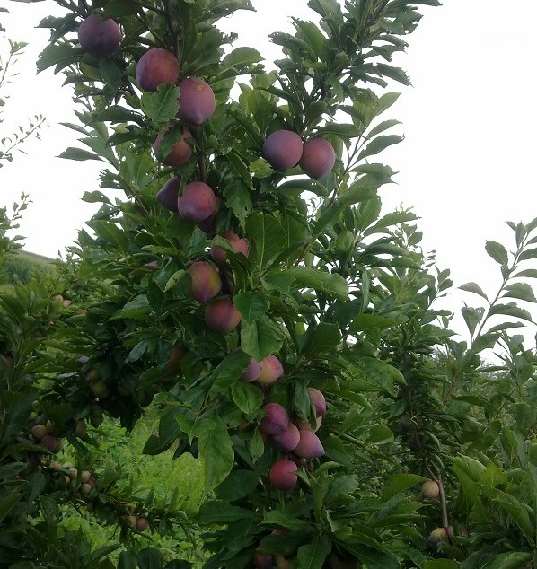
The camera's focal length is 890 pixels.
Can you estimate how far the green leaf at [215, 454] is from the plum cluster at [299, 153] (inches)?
13.8 in
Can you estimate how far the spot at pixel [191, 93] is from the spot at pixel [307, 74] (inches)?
5.8 in
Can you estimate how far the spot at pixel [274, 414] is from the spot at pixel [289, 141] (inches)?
12.3 in
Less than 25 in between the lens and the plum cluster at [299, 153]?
nope
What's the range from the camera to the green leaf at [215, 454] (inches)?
36.6 in
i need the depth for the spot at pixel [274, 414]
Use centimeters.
102.5 cm
